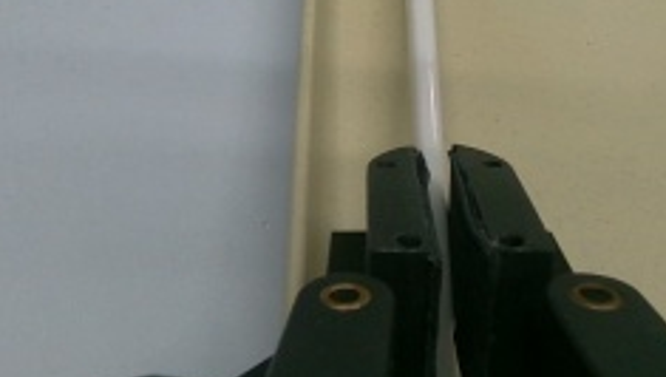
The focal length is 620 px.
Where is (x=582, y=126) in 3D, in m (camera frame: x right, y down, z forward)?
(0.058, -0.015, 0.140)

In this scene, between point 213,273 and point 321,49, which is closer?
point 213,273

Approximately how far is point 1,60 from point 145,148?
42 millimetres

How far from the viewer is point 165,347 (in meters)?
0.11

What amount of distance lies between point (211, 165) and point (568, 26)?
0.10 meters

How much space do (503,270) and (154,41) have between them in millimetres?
107

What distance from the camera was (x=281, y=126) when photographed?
0.446ft

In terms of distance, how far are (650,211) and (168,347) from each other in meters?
0.10

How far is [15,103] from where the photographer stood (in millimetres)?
135

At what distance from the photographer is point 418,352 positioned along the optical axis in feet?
0.25

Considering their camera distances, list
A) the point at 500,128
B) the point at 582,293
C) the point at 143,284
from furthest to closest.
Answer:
the point at 500,128
the point at 143,284
the point at 582,293

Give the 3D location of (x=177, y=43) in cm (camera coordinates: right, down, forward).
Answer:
(-3.7, -3.4, 14.7)

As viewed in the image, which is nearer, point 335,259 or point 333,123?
point 335,259

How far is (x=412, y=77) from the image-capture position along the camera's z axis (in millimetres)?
140

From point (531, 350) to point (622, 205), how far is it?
0.07m

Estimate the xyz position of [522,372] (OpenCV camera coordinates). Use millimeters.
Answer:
(23, 23, 75)

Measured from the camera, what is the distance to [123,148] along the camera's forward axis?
13.0 cm

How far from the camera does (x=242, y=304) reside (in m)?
0.11

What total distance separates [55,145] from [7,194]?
13 millimetres

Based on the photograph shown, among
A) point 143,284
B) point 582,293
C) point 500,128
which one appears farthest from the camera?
point 500,128

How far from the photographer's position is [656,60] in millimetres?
153

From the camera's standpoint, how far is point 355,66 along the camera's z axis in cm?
14.3
